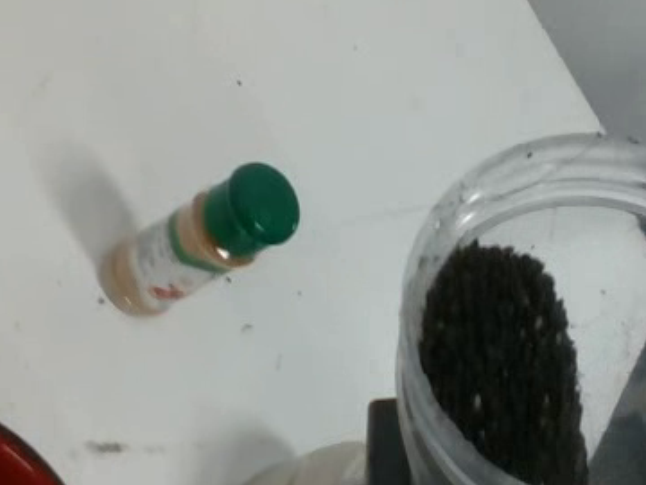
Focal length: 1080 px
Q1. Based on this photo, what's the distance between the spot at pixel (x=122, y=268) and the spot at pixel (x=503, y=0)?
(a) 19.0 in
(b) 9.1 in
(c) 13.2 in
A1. a

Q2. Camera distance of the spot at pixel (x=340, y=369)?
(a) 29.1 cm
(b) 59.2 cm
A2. b

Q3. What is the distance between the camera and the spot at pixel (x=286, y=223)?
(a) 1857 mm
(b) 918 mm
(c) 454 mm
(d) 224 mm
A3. c

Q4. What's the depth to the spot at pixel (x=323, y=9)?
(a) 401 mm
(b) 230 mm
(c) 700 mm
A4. c

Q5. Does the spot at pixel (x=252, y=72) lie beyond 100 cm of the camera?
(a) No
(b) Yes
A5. a

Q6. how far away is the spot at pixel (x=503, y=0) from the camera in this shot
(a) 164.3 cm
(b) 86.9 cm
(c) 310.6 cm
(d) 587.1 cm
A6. b

